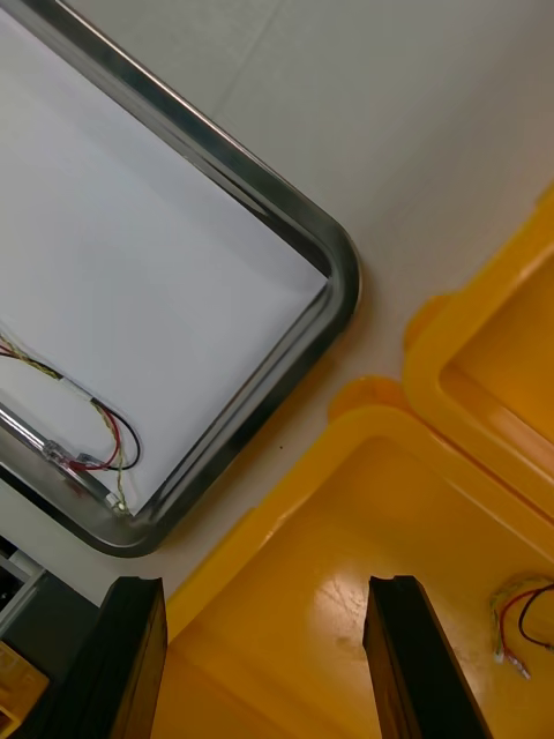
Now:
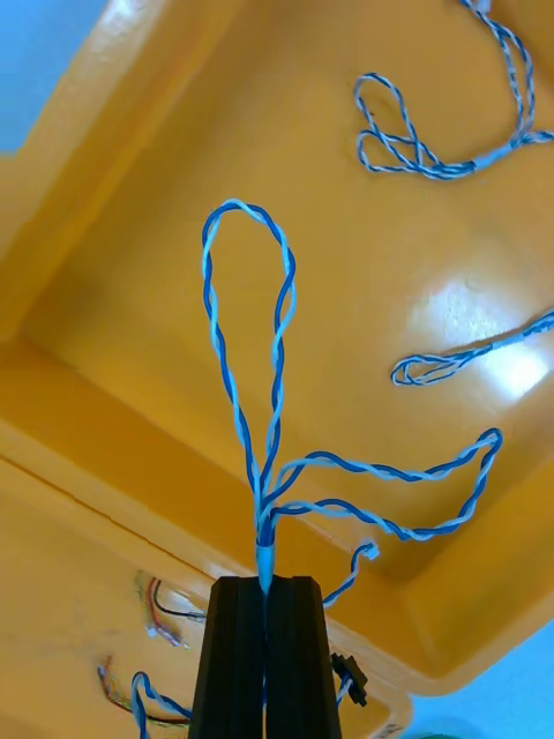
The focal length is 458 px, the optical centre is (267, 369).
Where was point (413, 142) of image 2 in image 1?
out of view
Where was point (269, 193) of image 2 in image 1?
out of view
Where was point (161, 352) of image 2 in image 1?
out of view
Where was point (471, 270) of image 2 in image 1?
out of view
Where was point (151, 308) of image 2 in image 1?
out of view
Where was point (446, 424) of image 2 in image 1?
out of view
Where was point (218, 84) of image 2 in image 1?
out of view
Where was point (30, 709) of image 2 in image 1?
[352, 715]
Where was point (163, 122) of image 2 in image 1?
out of view
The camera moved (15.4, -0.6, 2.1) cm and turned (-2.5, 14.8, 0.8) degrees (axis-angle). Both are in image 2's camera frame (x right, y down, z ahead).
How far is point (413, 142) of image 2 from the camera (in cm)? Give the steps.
Match in image 1: out of view, so can't triangulate
Depth: about 22.1 cm
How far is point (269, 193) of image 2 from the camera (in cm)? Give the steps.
Match in image 1: out of view, so can't triangulate
Depth: about 22.7 cm
